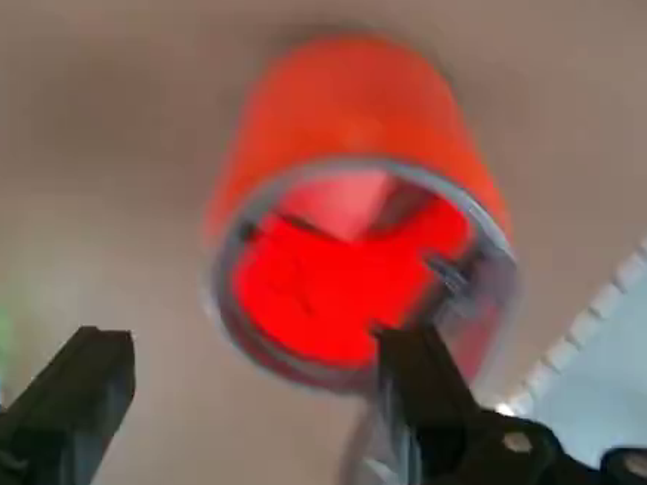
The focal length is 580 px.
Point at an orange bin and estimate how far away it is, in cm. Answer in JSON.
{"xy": [359, 218], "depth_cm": 49.8}
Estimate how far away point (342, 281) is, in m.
0.452
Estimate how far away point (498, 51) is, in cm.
45.1
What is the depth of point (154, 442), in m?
0.687
